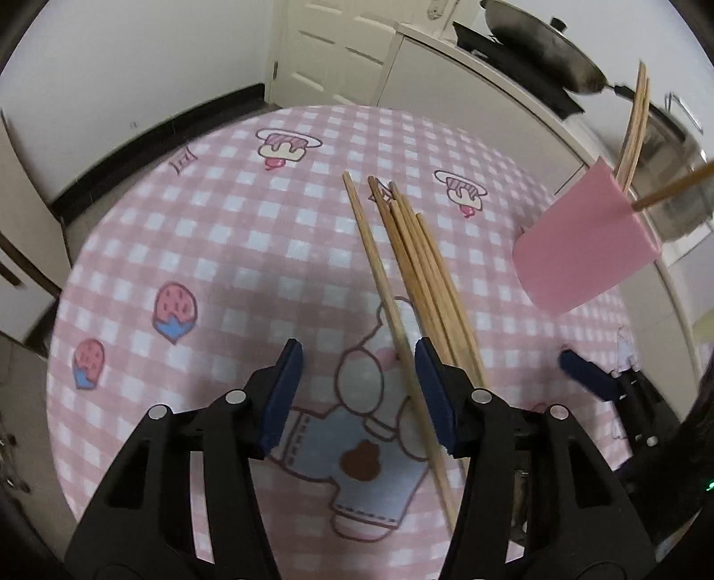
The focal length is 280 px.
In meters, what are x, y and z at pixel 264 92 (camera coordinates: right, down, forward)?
(-0.555, -1.075, 1.295)

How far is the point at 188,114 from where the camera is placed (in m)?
1.042

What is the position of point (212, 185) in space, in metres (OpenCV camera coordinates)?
(-0.097, -0.059, 0.157)

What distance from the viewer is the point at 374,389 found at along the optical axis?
128 millimetres

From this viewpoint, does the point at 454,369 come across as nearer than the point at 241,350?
Yes

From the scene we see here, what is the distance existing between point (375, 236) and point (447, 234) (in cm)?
5.7

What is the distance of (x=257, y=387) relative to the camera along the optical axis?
0.275 feet

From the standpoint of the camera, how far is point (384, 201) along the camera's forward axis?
187 millimetres

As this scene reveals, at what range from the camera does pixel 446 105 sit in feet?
1.324

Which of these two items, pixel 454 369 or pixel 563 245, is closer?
pixel 454 369

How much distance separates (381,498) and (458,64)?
1.758 feet

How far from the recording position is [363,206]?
7.09 inches

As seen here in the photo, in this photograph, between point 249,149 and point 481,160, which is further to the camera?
point 481,160

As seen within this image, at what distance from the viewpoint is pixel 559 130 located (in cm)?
30.2

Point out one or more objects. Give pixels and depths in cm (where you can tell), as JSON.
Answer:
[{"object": "pot", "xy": [677, 212]}, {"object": "pink checked cloth", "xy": [223, 250], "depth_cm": 14.0}, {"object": "white door", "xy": [339, 49], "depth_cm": 89.2}]

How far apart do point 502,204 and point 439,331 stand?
157 mm

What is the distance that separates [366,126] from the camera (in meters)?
0.230

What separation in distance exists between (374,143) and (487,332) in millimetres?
174
